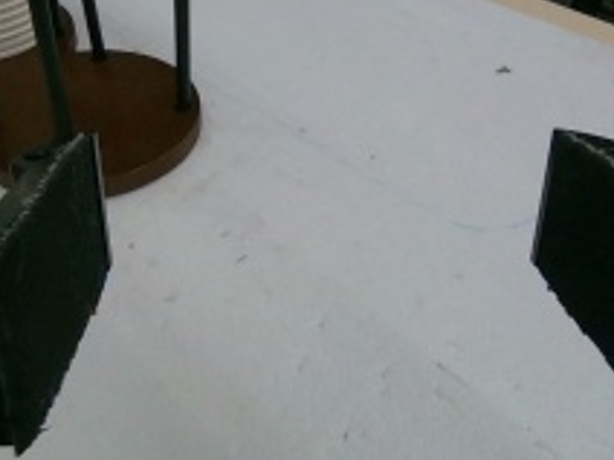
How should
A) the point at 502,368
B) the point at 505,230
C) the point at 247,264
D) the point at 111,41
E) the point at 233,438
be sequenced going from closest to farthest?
1. the point at 233,438
2. the point at 502,368
3. the point at 247,264
4. the point at 505,230
5. the point at 111,41

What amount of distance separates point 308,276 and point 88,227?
0.14 m

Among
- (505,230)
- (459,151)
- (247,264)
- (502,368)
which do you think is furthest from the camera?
(459,151)

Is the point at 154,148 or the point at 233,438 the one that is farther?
the point at 154,148

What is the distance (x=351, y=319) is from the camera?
23.3 centimetres

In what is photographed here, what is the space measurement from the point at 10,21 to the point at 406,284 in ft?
0.77

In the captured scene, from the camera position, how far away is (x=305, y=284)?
242 millimetres

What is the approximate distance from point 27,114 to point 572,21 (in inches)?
13.22

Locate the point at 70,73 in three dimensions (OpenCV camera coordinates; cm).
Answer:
(-12.0, -8.0, 31.1)

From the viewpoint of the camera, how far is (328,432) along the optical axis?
20.2 cm

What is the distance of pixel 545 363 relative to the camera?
0.23 metres

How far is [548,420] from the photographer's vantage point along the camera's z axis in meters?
0.21

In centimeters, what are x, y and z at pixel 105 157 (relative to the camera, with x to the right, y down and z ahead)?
(-8.8, -3.2, 26.9)

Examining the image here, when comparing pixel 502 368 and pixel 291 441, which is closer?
pixel 291 441

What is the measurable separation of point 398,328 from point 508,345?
0.129 ft

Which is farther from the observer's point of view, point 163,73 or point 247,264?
point 163,73

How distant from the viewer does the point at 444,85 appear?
34.6cm

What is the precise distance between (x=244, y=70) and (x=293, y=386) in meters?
0.19

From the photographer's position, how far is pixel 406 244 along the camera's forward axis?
26.1 cm

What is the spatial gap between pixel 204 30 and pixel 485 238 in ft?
0.69

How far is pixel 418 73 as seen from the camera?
13.88 inches

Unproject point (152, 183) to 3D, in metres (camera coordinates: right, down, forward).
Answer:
(-0.069, -0.021, 0.274)

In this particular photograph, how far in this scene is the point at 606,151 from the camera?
98 mm
